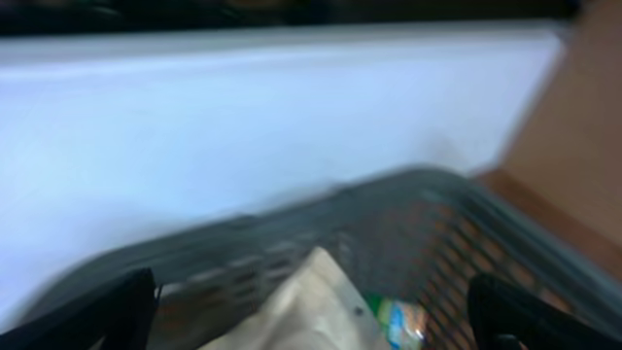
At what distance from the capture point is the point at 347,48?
0.427 meters

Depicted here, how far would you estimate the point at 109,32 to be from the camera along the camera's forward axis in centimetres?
29.6

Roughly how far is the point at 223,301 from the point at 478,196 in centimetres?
29.2

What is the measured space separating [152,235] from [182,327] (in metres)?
0.184

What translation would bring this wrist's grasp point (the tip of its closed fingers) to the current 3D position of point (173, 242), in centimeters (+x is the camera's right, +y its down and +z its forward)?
(-11.0, 1.9, 15.4)

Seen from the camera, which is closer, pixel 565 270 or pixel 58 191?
pixel 565 270

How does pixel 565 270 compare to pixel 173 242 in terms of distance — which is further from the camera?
pixel 565 270

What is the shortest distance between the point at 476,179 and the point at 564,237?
235 mm

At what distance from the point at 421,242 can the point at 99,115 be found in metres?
0.389

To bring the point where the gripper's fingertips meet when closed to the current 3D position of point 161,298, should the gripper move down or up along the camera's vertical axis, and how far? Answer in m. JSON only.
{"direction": "down", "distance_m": 0.067}

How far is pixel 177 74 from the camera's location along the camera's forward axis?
325 mm

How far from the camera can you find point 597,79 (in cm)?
68.8

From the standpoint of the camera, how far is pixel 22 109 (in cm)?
27.3

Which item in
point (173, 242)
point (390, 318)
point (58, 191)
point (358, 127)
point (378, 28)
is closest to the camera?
point (173, 242)

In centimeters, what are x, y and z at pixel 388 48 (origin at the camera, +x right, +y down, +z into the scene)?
(11.1, -18.9, 46.7)

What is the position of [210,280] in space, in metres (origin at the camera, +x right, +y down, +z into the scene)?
(-0.090, 0.092, 0.276)

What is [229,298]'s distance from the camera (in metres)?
0.303

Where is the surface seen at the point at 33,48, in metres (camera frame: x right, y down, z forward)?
(-0.235, -0.107, 0.262)

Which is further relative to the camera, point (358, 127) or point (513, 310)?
point (358, 127)

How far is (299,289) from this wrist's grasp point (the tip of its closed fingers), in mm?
254

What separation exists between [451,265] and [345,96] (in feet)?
0.905

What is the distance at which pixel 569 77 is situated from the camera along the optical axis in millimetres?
728

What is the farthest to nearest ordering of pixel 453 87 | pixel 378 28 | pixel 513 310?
pixel 453 87 > pixel 378 28 > pixel 513 310

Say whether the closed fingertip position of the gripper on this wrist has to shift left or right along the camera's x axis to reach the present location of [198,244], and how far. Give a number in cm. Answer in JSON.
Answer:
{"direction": "left", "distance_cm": 9.2}

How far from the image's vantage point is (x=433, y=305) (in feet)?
1.381

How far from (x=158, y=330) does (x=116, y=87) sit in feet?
0.749

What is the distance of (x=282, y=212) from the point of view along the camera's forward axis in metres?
0.295
